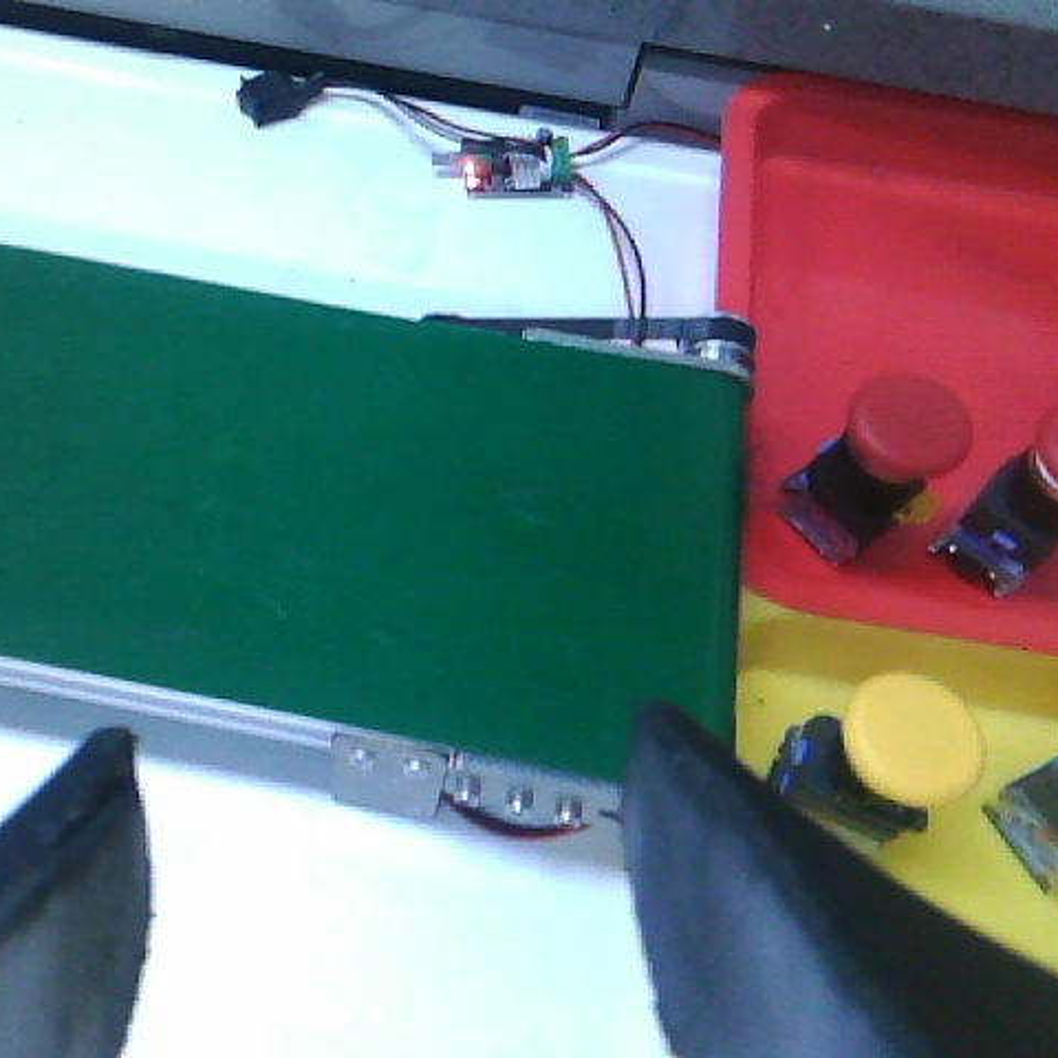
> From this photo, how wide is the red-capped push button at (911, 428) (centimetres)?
The red-capped push button at (911, 428): about 3.8cm.
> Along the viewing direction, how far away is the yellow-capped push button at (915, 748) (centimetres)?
Around 29.9cm.
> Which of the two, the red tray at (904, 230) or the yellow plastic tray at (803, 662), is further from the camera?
The red tray, by depth.
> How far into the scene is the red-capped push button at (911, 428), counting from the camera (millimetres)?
Looks like 345mm.
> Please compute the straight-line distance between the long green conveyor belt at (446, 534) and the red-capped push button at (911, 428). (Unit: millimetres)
Roughly 151mm in a straight line.
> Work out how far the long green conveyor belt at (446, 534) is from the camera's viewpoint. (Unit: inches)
About 13.1in.
